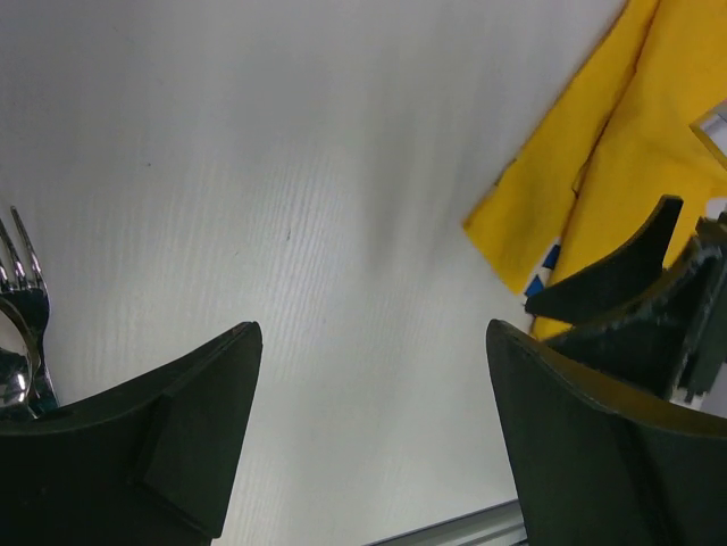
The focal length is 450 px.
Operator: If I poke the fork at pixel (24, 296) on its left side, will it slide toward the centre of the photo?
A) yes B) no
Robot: A) yes
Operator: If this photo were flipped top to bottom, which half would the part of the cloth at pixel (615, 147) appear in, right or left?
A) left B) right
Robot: B) right
